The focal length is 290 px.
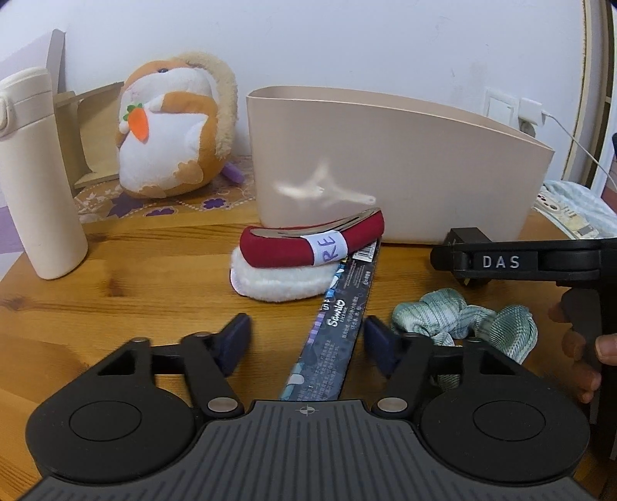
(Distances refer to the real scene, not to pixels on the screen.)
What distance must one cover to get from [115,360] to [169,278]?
13.2 centimetres

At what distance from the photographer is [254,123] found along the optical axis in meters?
0.185

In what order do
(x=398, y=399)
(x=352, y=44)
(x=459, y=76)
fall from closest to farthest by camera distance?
1. (x=398, y=399)
2. (x=352, y=44)
3. (x=459, y=76)

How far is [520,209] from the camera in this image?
215 millimetres

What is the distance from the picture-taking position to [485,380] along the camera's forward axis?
62mm

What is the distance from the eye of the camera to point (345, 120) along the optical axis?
0.170 m

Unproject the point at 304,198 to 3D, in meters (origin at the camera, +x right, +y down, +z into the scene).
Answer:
(-0.002, -0.039, 0.210)

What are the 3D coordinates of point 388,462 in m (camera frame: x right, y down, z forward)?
(0.015, 0.040, 0.042)

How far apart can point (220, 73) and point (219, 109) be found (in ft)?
0.161

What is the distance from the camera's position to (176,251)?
0.745 ft

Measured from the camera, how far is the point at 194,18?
302 mm

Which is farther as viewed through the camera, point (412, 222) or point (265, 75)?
point (265, 75)

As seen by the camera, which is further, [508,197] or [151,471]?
[508,197]

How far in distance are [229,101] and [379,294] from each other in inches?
9.54

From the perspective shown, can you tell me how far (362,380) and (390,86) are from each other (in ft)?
1.491

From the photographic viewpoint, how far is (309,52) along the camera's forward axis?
367 mm

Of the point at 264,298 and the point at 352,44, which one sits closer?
the point at 264,298

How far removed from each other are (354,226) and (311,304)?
5.9 centimetres

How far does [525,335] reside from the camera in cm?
9.6

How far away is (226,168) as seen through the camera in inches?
13.86

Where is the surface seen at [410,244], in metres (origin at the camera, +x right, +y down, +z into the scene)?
(0.094, -0.007, 0.251)

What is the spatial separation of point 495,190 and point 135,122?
345mm

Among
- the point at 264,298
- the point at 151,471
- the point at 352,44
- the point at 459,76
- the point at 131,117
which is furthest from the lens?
the point at 459,76
